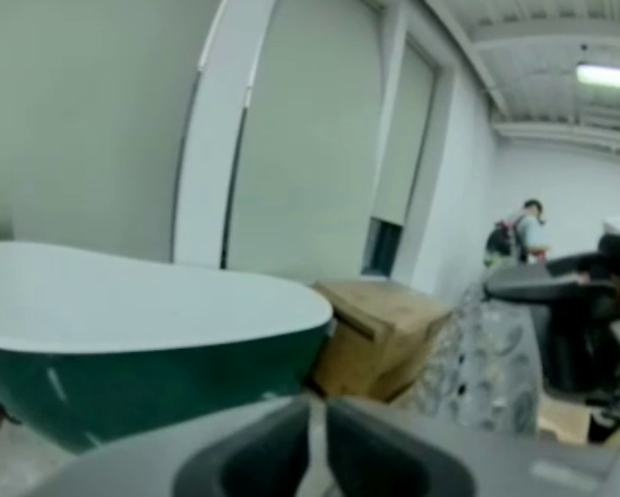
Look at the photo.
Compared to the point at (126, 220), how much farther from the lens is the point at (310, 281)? about 44 cm
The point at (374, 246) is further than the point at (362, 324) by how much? about 144 cm
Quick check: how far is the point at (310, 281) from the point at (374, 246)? about 114 cm
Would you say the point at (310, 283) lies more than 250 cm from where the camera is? no
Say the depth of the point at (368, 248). about 225 cm
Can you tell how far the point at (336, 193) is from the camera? about 137 cm
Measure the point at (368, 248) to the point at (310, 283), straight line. about 106 cm
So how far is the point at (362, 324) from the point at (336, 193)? about 80 cm
